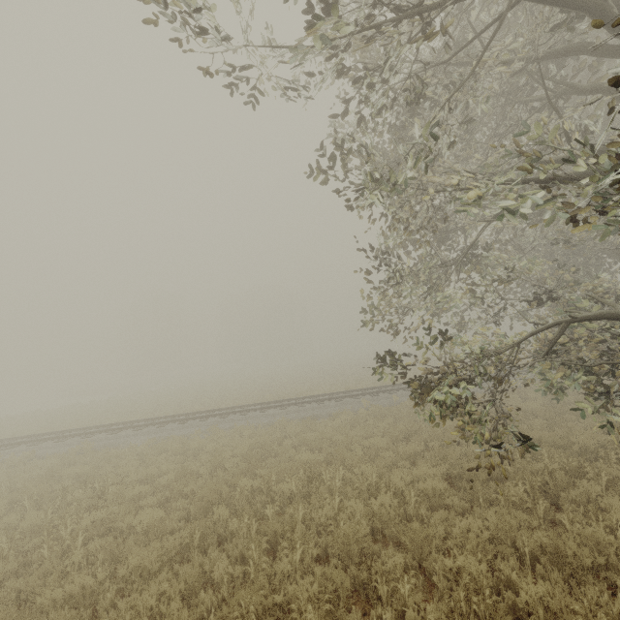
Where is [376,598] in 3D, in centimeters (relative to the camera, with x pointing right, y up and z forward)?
(102, -441, 475)

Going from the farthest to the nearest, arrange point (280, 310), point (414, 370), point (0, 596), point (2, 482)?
point (280, 310)
point (414, 370)
point (2, 482)
point (0, 596)

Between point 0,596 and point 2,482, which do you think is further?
point 2,482

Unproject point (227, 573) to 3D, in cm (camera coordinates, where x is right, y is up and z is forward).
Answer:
(-153, -485, 572)

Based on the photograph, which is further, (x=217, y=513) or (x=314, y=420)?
(x=314, y=420)

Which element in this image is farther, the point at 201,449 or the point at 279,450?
the point at 201,449

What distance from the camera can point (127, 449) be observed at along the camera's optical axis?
1397cm

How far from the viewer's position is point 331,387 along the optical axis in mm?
24438

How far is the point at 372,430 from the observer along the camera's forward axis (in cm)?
1269

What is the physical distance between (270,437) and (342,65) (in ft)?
41.8

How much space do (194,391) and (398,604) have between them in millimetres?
32292

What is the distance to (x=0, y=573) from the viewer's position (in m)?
6.14

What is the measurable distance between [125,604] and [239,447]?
6956mm

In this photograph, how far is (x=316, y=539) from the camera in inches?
247

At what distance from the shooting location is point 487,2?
7145 mm

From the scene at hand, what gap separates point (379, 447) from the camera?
418 inches

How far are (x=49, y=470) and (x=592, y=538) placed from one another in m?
15.5

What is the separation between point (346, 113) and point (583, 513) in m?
9.34

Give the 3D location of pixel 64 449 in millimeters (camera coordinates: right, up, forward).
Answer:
(-11549, -6583, 14578)

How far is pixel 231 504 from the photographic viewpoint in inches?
319

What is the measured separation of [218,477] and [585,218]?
1028 cm

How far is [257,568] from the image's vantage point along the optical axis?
17.1ft

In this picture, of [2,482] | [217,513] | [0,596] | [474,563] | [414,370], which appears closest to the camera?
[474,563]
